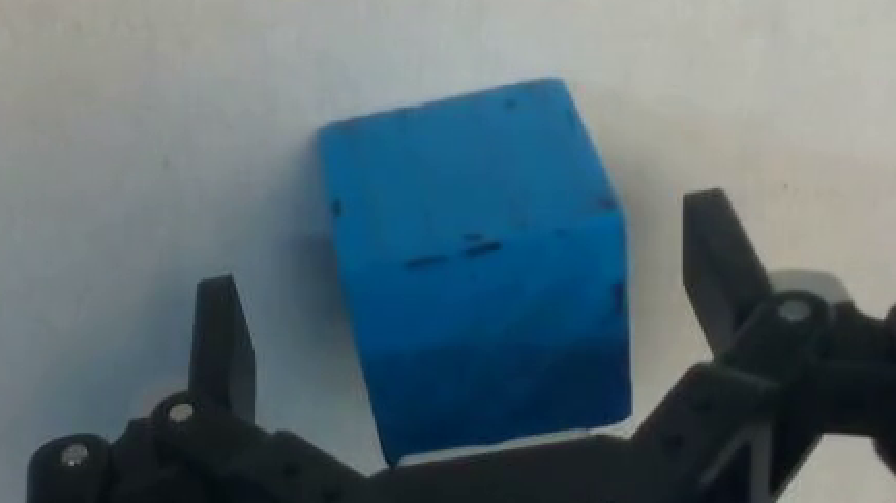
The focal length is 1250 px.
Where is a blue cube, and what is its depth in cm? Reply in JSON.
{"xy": [476, 214], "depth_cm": 21.9}
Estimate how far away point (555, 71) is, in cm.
24.6
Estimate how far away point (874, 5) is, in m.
0.24
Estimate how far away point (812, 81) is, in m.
0.25
